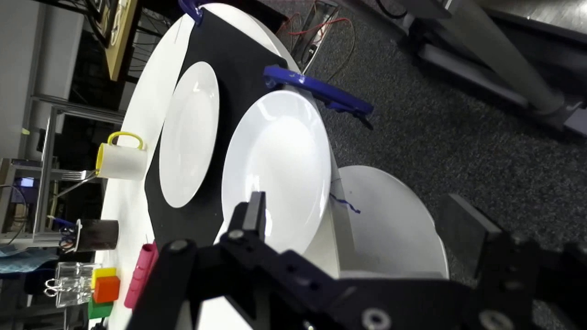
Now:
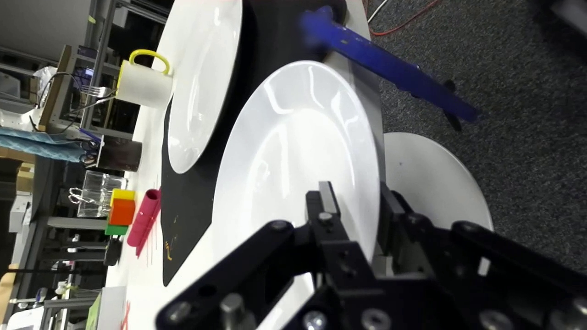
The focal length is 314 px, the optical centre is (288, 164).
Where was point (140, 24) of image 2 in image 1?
[78, 127]
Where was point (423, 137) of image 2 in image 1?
[363, 166]
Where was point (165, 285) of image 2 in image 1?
hidden
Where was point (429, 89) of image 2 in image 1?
[340, 94]
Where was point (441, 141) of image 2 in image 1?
[377, 165]
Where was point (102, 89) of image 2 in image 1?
[83, 172]
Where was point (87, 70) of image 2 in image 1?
[23, 181]
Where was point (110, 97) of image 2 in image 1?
[90, 177]
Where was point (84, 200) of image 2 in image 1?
[61, 290]
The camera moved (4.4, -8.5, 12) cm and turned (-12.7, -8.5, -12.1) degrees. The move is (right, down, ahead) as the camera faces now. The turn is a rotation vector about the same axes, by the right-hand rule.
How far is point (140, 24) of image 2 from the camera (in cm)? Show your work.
Match in image 1: (78, 127)
Lens distortion: small
Without the rotation = (78, 127) rotated by (12.7, 8.5, 12.1) degrees = (148, 21)
Shift in x = 148 - 140 = 8 px, too small to triangulate
Depth by eye ≈ 381.7 cm
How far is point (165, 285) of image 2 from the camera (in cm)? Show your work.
Match in image 1: hidden, so can't triangulate
Depth by eye ≈ 44.5 cm
